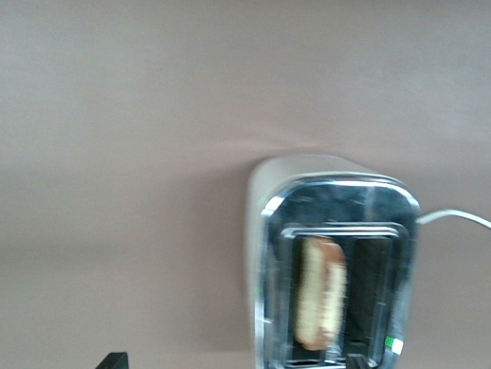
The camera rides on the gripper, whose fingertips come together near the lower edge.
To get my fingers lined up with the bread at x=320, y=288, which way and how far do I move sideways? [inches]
Best guess: 2.5in right.
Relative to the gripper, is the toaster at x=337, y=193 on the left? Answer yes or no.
no
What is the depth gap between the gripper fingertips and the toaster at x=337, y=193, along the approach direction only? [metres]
It's 0.167m.
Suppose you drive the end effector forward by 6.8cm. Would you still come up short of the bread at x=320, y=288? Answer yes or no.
yes
